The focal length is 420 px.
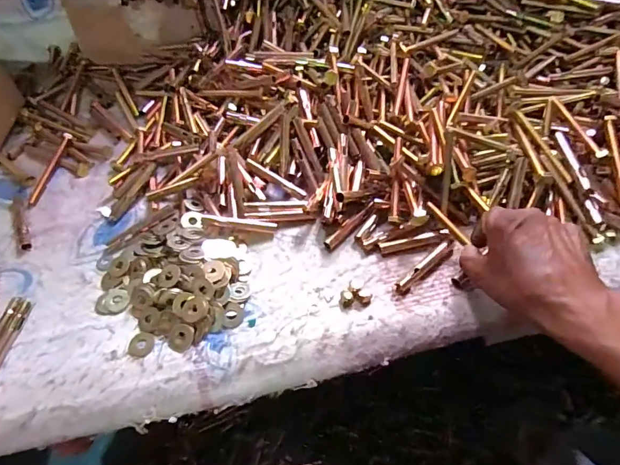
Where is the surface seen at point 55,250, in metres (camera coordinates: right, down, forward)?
(-0.288, 0.021, 0.465)

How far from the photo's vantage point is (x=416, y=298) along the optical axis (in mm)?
423

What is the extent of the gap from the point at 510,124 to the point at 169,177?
0.408m

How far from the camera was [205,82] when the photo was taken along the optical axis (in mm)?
604

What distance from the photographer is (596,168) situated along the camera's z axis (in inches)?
18.79

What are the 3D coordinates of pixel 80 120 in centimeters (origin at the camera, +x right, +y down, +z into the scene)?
(-33.1, -16.0, 59.6)

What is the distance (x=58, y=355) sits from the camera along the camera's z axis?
393mm

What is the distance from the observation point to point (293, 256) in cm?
46.6

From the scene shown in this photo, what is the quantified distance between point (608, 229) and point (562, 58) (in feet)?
0.923

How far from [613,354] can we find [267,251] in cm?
31.4

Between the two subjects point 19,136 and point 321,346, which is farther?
point 19,136

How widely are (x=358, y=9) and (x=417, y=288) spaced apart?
0.445m

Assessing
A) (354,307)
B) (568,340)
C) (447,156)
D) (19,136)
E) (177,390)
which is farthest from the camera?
(19,136)

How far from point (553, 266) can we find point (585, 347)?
6.2 cm

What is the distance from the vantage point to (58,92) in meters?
0.617

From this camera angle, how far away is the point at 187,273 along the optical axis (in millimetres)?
420

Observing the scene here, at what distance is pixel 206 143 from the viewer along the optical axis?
531 mm

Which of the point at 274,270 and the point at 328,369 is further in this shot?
the point at 274,270

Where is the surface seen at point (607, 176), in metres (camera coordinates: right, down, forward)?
(0.320, -0.059, 0.470)

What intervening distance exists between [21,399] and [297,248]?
0.298 meters

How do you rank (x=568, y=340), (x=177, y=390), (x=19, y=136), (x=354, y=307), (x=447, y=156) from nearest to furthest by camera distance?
(x=568, y=340), (x=177, y=390), (x=354, y=307), (x=447, y=156), (x=19, y=136)

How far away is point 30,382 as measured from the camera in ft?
1.236

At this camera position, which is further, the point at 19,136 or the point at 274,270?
the point at 19,136
